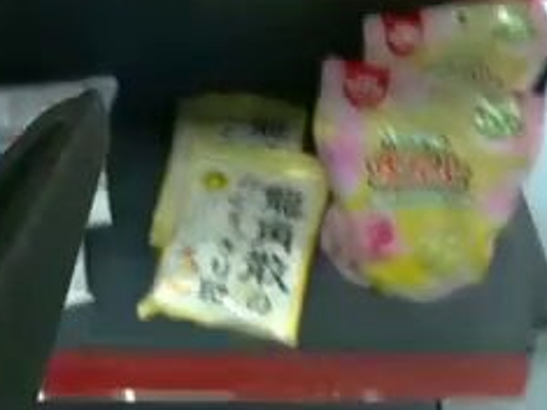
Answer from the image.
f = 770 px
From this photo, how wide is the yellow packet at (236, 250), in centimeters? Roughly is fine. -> That'd be about 12 cm.
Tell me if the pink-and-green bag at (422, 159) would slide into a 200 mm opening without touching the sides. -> Yes
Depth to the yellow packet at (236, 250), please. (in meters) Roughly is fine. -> The depth is 0.66 m.
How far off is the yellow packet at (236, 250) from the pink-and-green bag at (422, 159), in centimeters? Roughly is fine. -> The distance is about 18 cm.
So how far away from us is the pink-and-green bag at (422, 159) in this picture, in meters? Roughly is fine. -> Roughly 0.59 m.
